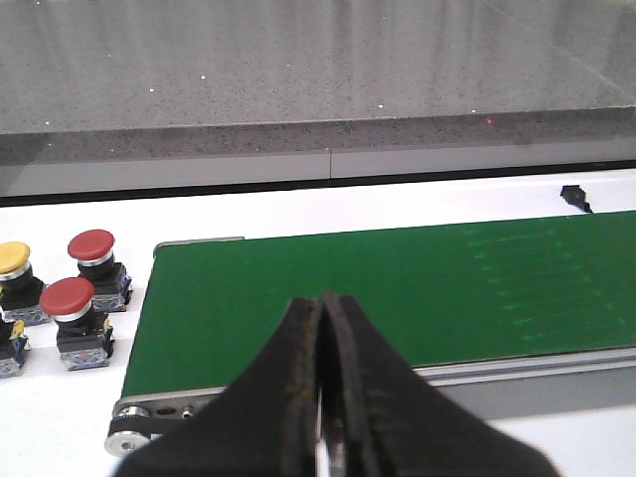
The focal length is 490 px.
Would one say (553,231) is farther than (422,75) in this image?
No

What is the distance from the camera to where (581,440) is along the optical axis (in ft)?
1.172

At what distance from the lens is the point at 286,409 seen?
0.068m

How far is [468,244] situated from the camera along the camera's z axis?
16.83 inches

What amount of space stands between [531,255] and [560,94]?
306mm

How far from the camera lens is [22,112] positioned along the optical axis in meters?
0.593

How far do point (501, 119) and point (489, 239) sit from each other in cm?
22.1

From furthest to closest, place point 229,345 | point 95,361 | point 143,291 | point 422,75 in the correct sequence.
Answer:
1. point 422,75
2. point 143,291
3. point 95,361
4. point 229,345

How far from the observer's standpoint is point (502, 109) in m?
0.591

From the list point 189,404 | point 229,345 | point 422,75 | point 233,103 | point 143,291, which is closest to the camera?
point 189,404

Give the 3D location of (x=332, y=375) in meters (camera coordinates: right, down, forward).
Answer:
(0.003, 0.032, 0.100)

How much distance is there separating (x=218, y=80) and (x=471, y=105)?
33.7 cm

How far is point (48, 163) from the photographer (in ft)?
1.908

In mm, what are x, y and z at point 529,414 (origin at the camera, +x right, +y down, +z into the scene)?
(160, 151, 375)

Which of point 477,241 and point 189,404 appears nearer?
point 189,404

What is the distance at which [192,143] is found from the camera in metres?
0.578

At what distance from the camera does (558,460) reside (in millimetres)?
347

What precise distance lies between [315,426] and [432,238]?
1.222 ft

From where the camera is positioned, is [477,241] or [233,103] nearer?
[477,241]

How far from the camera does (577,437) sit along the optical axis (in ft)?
1.179

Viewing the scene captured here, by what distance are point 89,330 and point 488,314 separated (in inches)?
12.24

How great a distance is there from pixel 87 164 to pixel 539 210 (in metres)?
0.543

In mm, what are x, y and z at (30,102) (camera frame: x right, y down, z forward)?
(-361, -142, 614)
